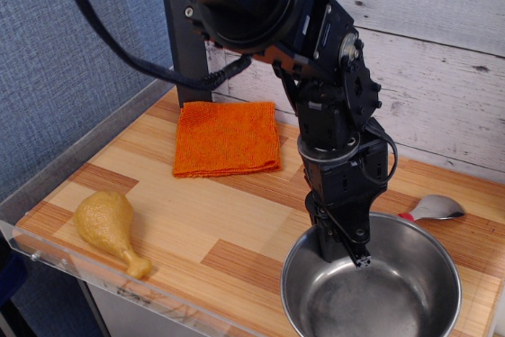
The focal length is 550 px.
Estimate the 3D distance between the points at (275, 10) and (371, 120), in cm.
13.3
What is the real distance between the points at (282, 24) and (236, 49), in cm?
2.3
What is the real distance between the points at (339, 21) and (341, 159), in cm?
8.7
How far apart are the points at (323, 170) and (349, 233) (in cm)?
4.3
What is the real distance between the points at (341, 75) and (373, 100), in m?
0.05
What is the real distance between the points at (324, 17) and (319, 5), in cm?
0.8
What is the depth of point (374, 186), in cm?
36.3
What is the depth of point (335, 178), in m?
0.35
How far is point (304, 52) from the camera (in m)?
0.27
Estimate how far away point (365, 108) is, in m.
0.32
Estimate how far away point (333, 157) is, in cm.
33.0
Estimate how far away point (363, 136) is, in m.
0.34
